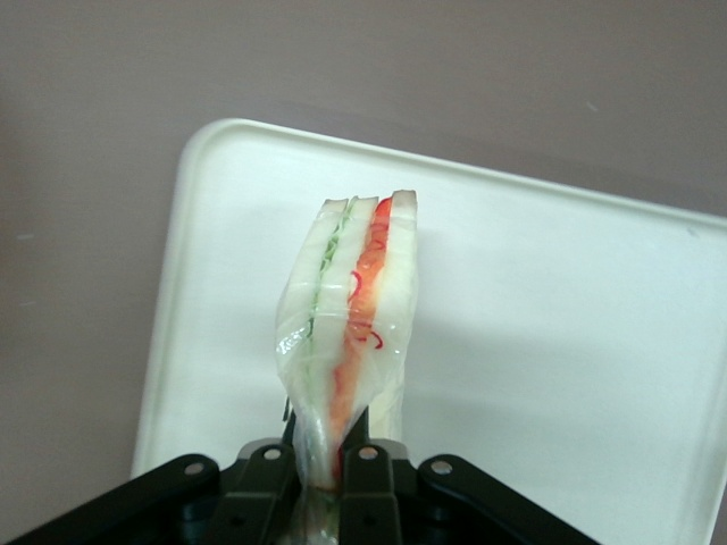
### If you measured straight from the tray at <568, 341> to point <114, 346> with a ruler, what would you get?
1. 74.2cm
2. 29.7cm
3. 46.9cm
2.

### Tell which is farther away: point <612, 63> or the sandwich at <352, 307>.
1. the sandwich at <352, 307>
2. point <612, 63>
2.

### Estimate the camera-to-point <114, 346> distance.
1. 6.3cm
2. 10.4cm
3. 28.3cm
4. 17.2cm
3.

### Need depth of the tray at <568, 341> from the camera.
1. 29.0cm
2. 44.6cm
1.

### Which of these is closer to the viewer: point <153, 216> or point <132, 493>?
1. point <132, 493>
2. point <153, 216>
1.

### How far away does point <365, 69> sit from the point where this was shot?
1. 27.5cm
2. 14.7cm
1.

